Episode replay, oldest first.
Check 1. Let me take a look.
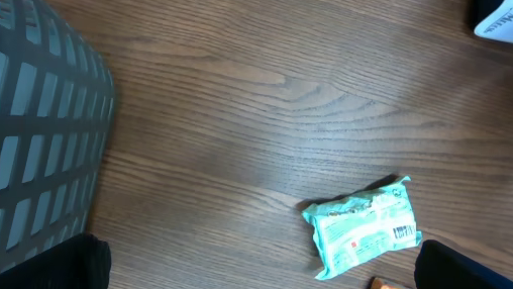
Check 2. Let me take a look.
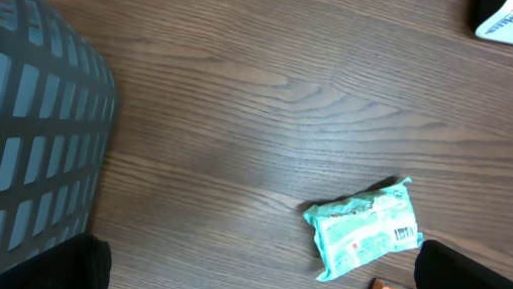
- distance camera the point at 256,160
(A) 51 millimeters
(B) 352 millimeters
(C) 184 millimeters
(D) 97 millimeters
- B
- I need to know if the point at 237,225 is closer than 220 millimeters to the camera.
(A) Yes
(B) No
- B
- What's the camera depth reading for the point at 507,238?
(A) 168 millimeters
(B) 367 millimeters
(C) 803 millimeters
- B
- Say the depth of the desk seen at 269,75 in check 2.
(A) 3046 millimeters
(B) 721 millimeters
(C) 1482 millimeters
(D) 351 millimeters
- D
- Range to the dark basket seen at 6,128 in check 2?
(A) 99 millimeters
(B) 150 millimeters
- B
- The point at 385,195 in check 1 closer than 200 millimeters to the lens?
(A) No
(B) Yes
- A
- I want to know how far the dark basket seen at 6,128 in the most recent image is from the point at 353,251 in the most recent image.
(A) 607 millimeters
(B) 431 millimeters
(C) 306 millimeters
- C
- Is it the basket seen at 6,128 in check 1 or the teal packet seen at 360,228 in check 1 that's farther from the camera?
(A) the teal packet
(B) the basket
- A
